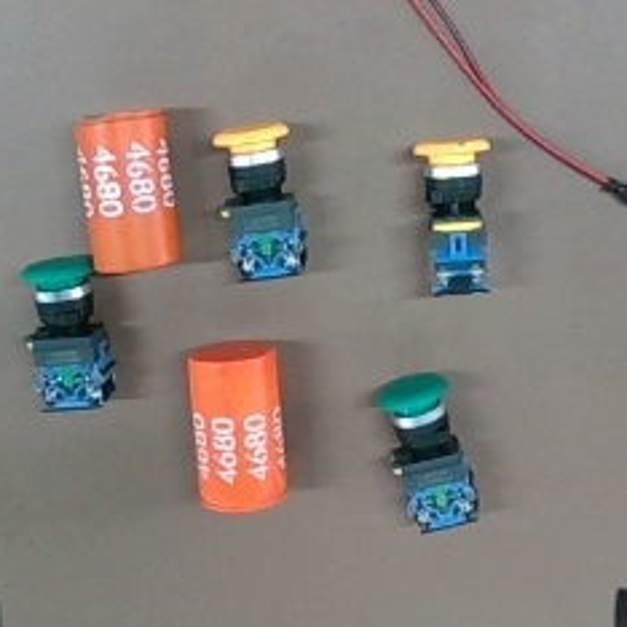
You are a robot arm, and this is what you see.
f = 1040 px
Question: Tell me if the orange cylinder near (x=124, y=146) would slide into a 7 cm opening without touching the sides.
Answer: Yes.

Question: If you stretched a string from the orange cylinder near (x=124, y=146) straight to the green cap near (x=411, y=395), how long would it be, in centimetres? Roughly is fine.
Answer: 19

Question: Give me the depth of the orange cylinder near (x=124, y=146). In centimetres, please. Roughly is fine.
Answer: 52

